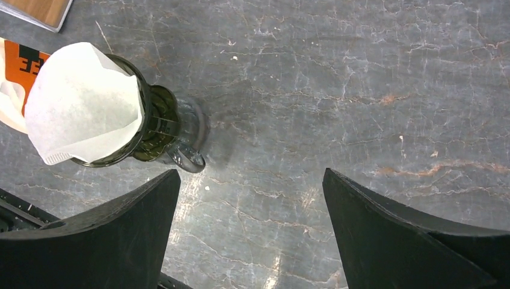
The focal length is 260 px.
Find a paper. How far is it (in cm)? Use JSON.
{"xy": [83, 117], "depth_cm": 20.6}
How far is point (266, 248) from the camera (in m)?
0.379
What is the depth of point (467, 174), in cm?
34.4
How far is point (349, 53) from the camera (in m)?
0.374
